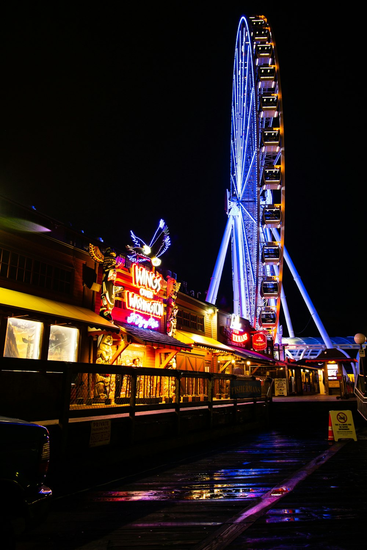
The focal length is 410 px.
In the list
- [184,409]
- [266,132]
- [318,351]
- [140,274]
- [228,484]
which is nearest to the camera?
[228,484]

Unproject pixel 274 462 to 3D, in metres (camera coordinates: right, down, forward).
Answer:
(1.78, 3.65, 8.09)

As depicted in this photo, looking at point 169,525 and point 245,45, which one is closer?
point 169,525

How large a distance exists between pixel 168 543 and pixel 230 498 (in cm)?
172

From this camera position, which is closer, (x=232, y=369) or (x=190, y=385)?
(x=190, y=385)

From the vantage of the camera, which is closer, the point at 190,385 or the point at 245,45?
the point at 190,385

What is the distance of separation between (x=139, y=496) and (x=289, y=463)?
3.70 m

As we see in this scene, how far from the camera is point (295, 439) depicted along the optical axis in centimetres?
1217

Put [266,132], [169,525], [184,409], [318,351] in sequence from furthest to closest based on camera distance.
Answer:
[318,351] → [266,132] → [184,409] → [169,525]

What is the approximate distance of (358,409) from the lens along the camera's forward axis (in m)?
17.6

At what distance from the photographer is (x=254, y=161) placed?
104 feet

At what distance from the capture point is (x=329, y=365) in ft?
127

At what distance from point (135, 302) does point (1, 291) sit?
272 inches

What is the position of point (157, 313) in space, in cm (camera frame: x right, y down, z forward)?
(-124, 189, 2022)

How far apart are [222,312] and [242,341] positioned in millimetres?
3249

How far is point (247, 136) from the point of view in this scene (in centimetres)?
3219

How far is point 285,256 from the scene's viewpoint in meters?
51.1

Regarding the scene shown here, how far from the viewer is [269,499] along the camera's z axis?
5191 millimetres

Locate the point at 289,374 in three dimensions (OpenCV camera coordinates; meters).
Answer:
(10.62, 10.03, 41.59)

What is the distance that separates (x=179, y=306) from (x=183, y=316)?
876mm

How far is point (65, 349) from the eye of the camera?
14.9m

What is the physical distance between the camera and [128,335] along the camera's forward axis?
16.4m

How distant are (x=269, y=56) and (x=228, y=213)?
14.2 meters
